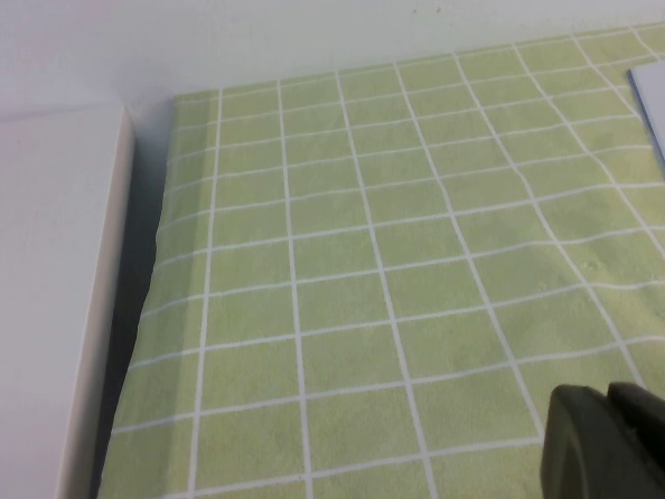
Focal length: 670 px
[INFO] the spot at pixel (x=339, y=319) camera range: 36.1 cm.
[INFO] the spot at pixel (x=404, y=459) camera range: 29.3 cm.
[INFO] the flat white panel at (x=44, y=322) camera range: 38.9 cm.
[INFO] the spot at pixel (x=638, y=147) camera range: 45.0 cm.
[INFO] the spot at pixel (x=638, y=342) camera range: 32.5 cm.
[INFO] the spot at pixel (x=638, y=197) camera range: 40.9 cm.
